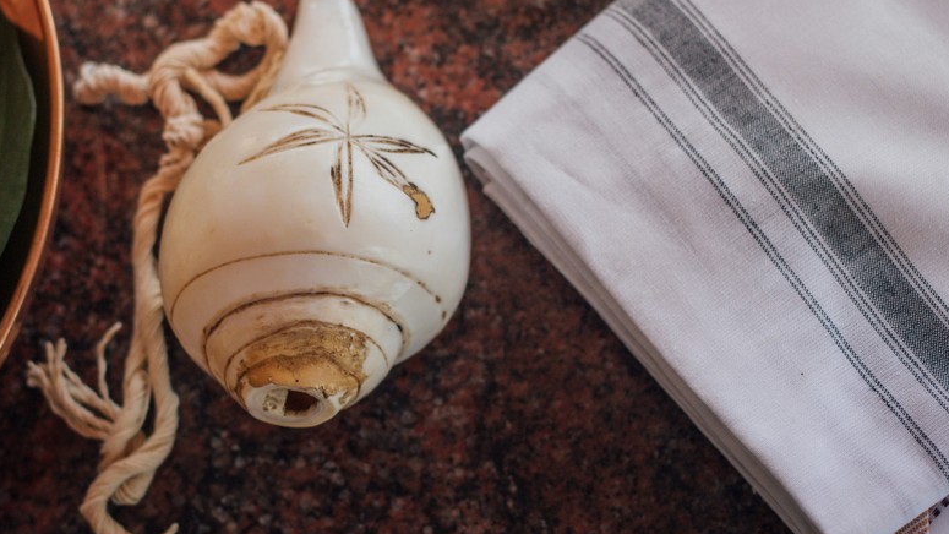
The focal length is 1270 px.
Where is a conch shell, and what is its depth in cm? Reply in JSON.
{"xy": [317, 233], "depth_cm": 32.9}
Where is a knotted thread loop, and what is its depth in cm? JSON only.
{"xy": [146, 333], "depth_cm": 39.7}
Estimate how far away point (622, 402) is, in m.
0.405
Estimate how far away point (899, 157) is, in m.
0.363
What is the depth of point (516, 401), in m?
0.407
